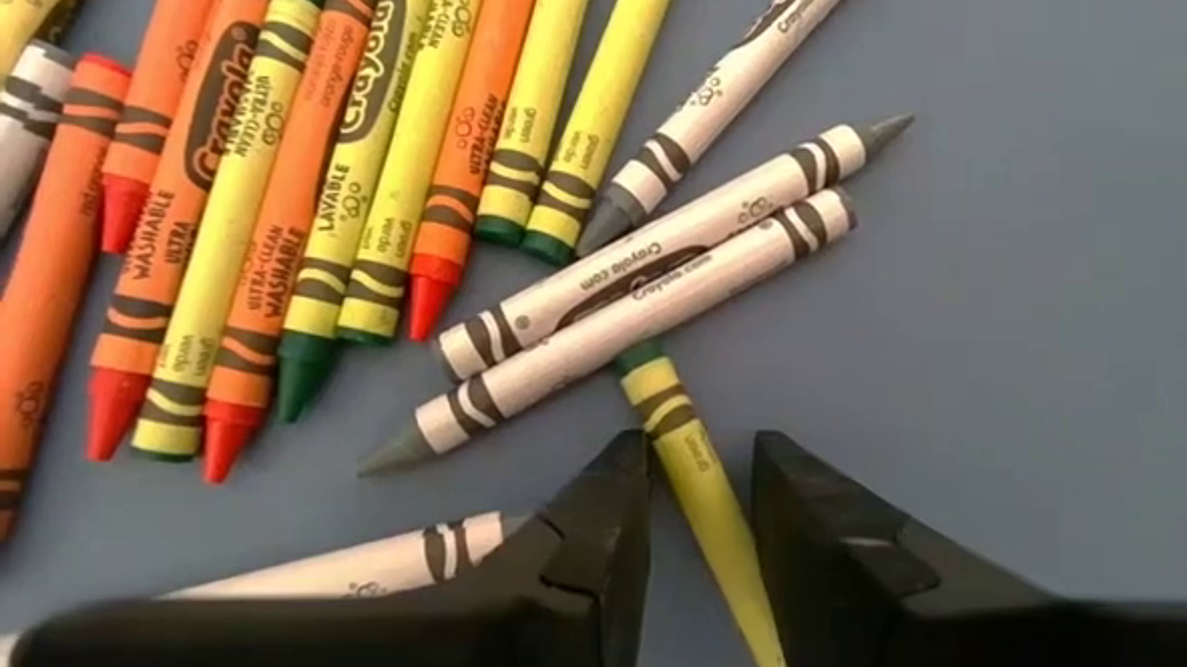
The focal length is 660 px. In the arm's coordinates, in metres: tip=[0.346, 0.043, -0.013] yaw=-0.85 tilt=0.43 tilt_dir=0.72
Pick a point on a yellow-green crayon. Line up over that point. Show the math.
Yellow-green crayon: pixel (681, 442)
Spot straight below the gripper: (707, 466)
Gap right in the image ~ -0.005 m
Gap up in the image ~ 0.004 m
Image right, in the arm's axes = (cos(yaw), sin(yaw)) = (cos(-0.85), sin(-0.85)) = (0.660, -0.751)
Image up, in the arm's axes = (-sin(yaw), cos(yaw)) = (0.751, 0.660)
Move = gap right * image right + gap up * image up = -0.005 * (0.660, -0.751) + 0.004 * (0.751, 0.660) = (0.000, 0.006) m
Goal = tip + move = (0.346, 0.043) + (0.000, 0.006) = (0.346, 0.049) m
Length of the move = sqrt(0.000**2 + 0.006**2) = 0.006 m
Lined up before moving (within 0.02 m)? 0.006 < 0.02, so yes
